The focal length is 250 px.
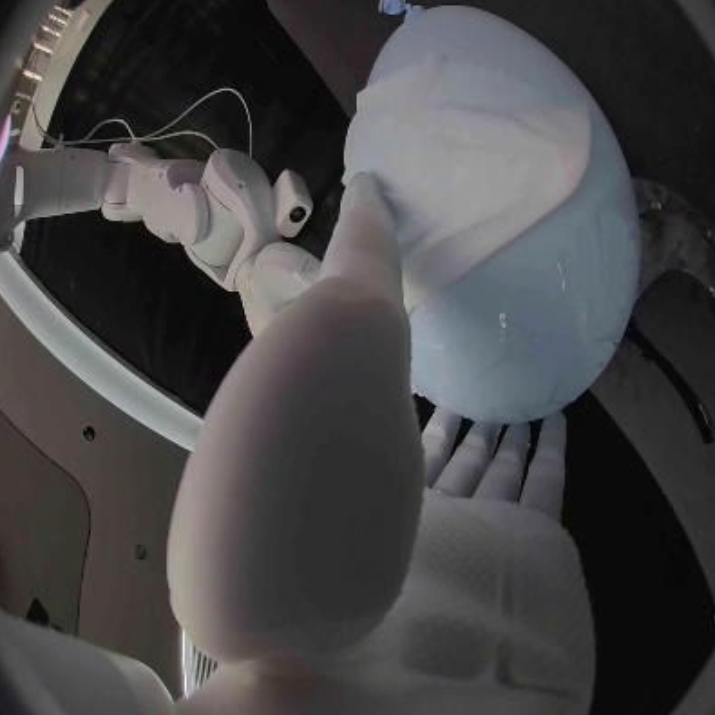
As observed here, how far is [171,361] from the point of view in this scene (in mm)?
1194

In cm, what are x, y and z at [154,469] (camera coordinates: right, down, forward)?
(-109.8, 47.7, 103.1)

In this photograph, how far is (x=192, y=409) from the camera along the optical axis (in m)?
1.43

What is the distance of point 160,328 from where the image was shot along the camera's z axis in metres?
1.06

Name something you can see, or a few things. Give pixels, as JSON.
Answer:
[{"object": "sheet face mask", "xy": [478, 140]}]

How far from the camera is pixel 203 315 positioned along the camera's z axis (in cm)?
109.8

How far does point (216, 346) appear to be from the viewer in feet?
3.98

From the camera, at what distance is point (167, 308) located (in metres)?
1.02

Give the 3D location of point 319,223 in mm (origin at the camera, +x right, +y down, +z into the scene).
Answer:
(-178, -490, 1069)

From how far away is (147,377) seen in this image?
1.21 meters

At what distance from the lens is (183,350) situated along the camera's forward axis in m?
1.18
